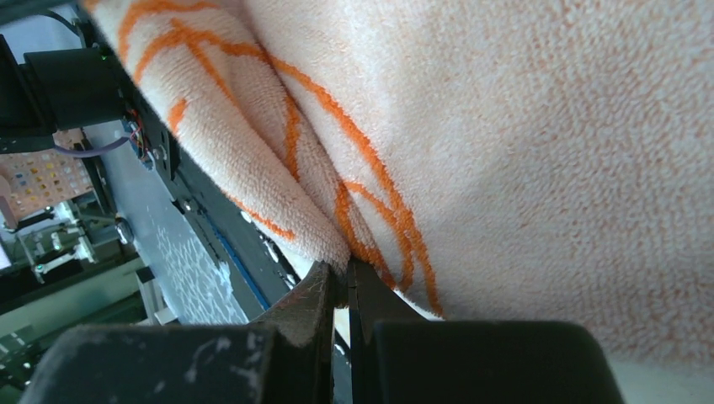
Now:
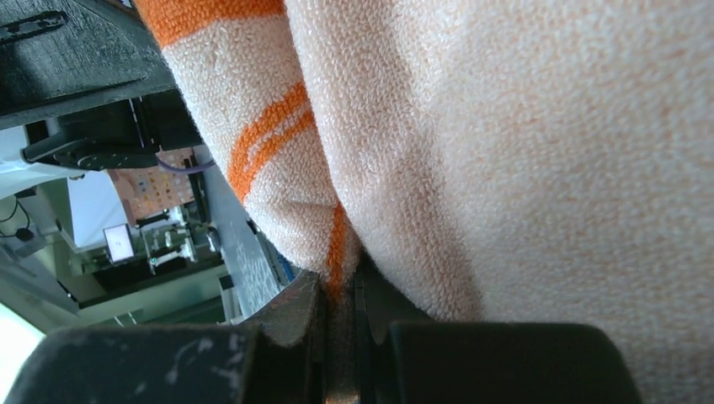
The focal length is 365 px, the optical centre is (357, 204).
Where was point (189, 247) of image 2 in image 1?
[85, 247]
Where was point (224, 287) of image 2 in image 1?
[143, 280]
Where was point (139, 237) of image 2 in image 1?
[15, 243]
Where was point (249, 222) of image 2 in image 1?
[175, 202]
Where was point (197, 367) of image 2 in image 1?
on the gripper
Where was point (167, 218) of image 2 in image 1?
[51, 217]
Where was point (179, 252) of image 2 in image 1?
[73, 254]
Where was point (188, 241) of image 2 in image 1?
[82, 240]
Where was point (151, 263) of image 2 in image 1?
[38, 270]
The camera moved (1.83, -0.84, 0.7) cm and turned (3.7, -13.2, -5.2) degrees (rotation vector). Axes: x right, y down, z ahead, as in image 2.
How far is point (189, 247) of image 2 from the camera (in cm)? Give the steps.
In image 1: (85, 247)
Lens distortion: small
Corrected for the turn = (85, 247) rotated by (-3.7, 13.2, 5.2) degrees = (194, 246)
Disparity in x = 194 - 189 = 5 px, too small to triangulate
Estimated depth ≈ 290.5 cm
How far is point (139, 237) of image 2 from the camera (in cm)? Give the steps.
In image 1: (15, 243)
Lens distortion: small
Corrected for the turn = (15, 243) rotated by (-3.7, 13.2, 5.2) degrees = (143, 236)
Disparity in x = 143 - 139 = 4 px, too small to triangulate
Estimated depth ≈ 306.2 cm
